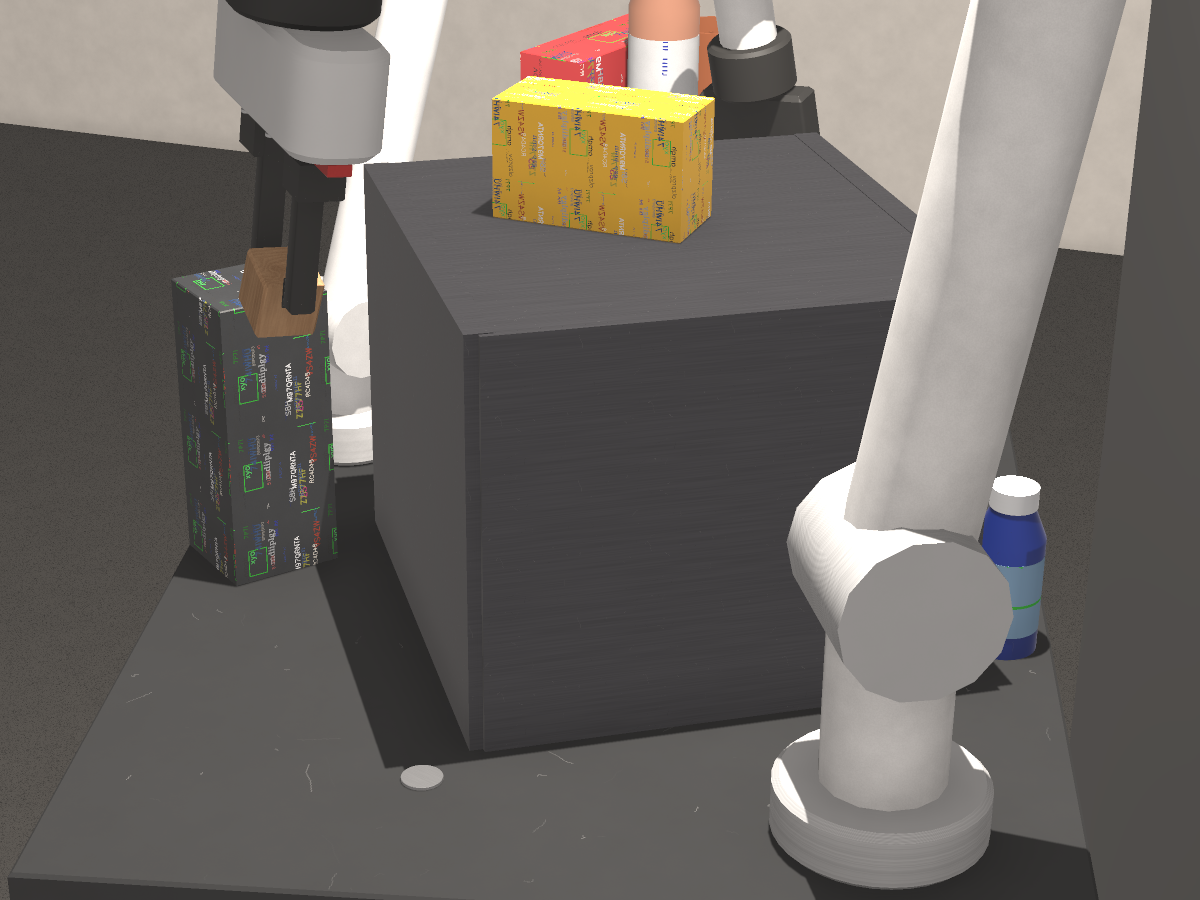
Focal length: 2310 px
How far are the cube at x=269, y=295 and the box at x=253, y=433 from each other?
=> 1.4ft
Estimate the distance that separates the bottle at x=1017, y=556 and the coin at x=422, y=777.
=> 1.3ft
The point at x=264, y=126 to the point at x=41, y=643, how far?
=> 7.8ft
